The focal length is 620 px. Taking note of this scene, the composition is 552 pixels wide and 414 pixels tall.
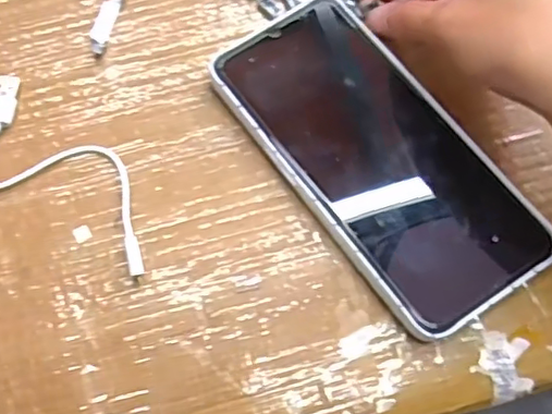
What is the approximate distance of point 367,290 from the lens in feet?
0.93

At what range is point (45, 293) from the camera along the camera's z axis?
0.851ft

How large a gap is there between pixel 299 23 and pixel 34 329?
19.5 centimetres

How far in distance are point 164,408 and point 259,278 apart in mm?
70

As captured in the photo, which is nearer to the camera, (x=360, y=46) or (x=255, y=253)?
(x=255, y=253)

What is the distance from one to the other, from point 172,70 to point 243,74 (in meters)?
0.04

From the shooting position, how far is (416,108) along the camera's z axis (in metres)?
0.31

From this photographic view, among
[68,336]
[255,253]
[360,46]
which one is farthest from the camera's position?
[360,46]

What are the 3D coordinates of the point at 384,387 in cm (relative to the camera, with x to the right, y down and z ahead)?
(4.4, 7.6, 26.9)

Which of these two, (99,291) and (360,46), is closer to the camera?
(99,291)

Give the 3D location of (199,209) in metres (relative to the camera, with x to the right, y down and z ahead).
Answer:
(-0.036, 0.001, 0.284)

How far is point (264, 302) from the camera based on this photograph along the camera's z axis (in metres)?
0.27

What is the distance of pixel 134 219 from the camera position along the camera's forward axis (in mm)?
276

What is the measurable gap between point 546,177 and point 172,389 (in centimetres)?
19.7

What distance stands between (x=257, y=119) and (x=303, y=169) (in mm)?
32

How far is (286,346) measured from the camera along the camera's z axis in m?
0.27

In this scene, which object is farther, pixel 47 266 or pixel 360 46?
pixel 360 46

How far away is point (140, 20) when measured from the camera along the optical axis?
321 mm

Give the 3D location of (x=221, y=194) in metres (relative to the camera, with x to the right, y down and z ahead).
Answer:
(-0.026, -0.006, 0.289)

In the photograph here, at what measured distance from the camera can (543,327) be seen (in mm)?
290

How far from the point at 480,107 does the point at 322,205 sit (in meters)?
0.10

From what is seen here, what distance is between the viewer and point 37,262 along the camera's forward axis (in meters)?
0.27

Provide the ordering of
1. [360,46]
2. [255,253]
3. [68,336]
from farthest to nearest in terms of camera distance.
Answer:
[360,46] → [255,253] → [68,336]
